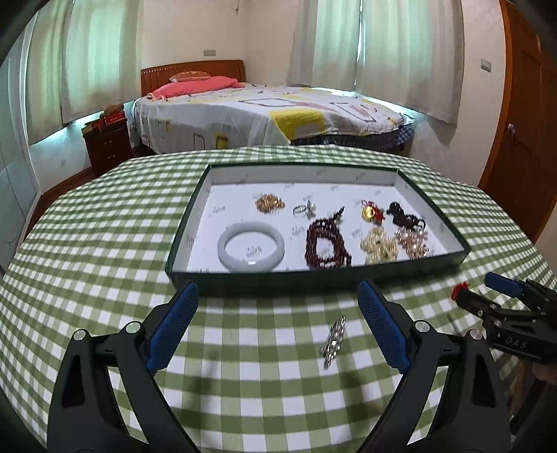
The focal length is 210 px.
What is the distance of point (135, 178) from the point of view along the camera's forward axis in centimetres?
35.8

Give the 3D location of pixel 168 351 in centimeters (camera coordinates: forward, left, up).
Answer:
(6.8, 4.5, -5.1)

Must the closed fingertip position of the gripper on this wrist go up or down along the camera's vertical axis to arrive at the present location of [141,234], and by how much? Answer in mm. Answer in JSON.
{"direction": "up", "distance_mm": 22}

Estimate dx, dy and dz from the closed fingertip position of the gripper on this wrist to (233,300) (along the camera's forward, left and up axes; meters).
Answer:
(0.046, 0.039, -0.031)

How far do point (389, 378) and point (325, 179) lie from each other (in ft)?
0.978

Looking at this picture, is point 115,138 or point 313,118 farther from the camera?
point 115,138

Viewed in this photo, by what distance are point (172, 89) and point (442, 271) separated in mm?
2217

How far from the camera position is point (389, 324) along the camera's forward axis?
7.3 centimetres

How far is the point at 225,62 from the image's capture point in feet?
6.880

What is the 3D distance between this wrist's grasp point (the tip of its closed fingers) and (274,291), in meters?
0.062

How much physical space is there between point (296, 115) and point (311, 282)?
1.743 feet

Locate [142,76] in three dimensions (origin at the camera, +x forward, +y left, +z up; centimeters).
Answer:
(149.4, 142.7, 155.7)

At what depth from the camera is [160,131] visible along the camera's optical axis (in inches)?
44.39

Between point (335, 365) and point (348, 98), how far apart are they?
171.3cm

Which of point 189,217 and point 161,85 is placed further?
point 161,85

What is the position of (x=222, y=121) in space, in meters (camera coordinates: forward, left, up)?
(0.636, 0.183, 0.342)

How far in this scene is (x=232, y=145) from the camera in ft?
2.141

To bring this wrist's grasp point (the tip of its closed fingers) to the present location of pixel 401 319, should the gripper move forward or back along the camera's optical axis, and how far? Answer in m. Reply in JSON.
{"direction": "back", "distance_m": 0.057}

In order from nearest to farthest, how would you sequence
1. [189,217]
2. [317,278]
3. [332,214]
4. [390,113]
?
1. [317,278]
2. [189,217]
3. [332,214]
4. [390,113]

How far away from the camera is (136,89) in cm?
149.0

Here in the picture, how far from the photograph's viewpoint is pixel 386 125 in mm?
1040

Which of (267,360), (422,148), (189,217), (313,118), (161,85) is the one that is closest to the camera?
(267,360)

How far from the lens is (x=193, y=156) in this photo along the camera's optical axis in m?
0.425

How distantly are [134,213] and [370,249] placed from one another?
32.6cm

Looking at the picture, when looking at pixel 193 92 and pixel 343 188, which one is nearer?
pixel 343 188

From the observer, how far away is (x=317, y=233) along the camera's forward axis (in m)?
0.241

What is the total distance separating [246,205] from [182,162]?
0.721 ft
